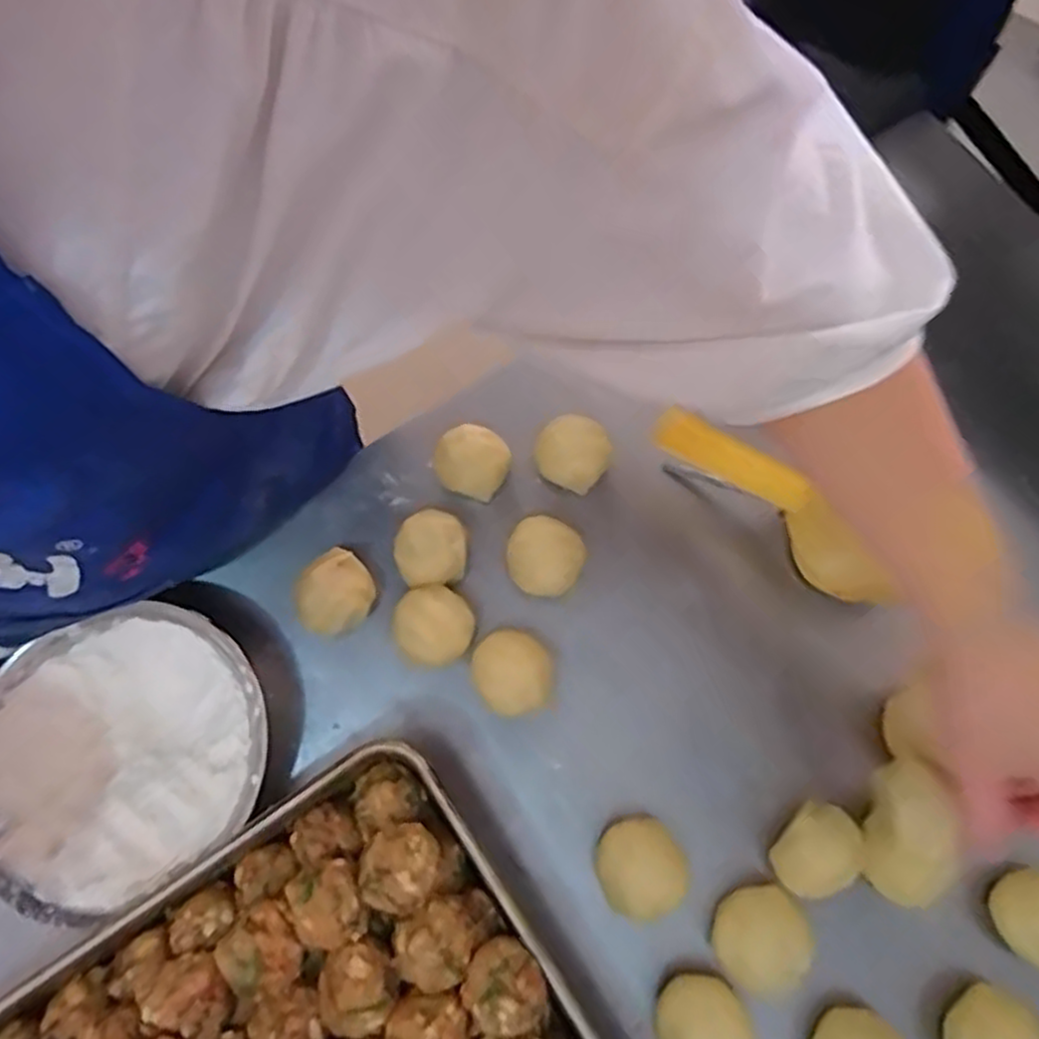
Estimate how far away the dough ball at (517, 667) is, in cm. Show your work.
Edge pixels: (511, 628), (511, 717)
Real span ≈ 6.1 cm
Span in pixels = 717 - 628 = 89 px
Focal length ≈ 750 px
Distance from the camera = focal length × real span / span in pixels = 750 × 6.1 / 89 = 51.4 cm
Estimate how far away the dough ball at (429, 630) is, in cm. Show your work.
Edge pixels: (392, 624), (476, 624)
Real span ≈ 5.8 cm
Span in pixels = 476 - 392 = 84 px
Distance from the camera = focal length × real span / span in pixels = 750 × 5.8 / 84 = 51.8 cm
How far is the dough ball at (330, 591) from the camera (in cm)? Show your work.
Edge pixels: (335, 546), (335, 636)
Real span ≈ 6.3 cm
Span in pixels = 636 - 546 = 90 px
Distance from the camera = focal length × real span / span in pixels = 750 × 6.3 / 90 = 52.5 cm
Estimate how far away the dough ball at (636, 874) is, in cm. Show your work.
Edge pixels: (642, 814), (642, 921)
Real span ≈ 6.8 cm
Span in pixels = 921 - 814 = 107 px
Distance from the camera = focal length × real span / span in pixels = 750 × 6.8 / 107 = 47.7 cm
